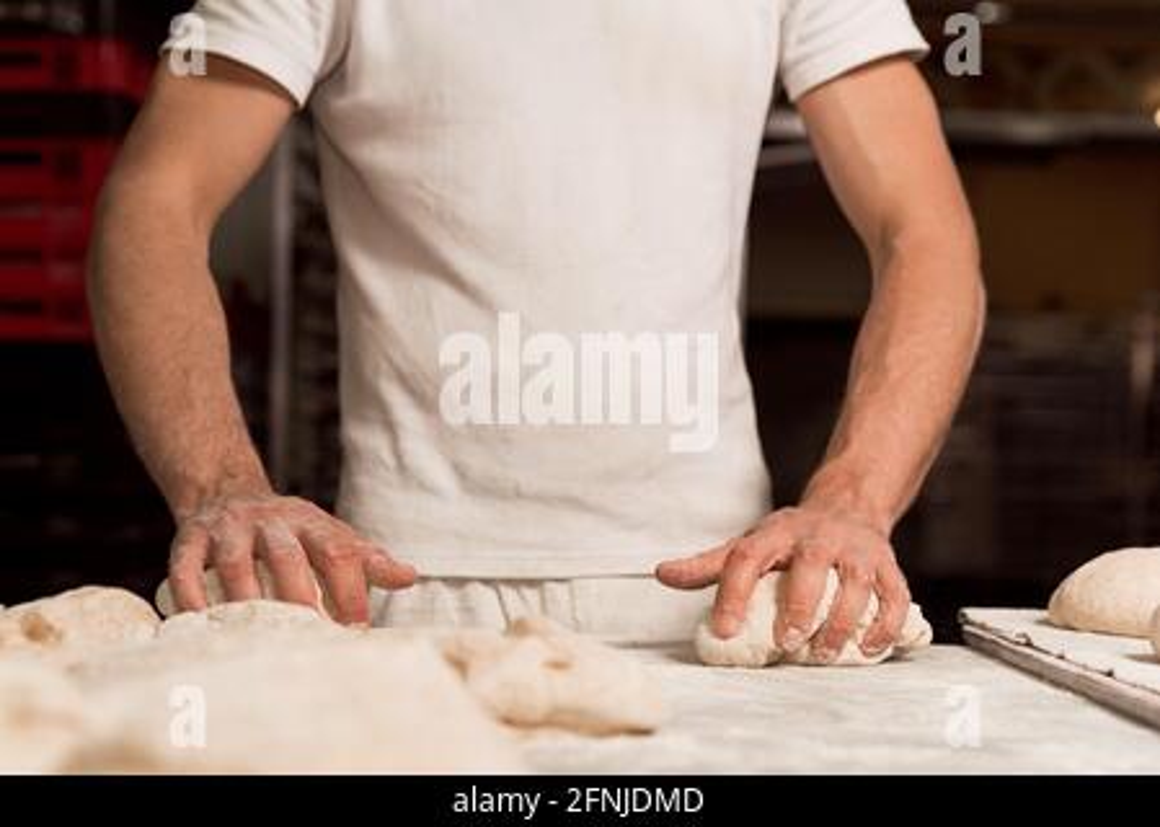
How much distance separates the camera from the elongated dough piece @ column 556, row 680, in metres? 1.736 m
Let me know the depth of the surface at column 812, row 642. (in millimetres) 2152 mm
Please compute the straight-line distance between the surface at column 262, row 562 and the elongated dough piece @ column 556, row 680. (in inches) 20.3 in
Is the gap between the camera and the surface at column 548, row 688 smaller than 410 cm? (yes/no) yes
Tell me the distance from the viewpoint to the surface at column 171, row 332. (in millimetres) 2565 mm
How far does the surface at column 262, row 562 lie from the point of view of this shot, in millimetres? 2183 mm
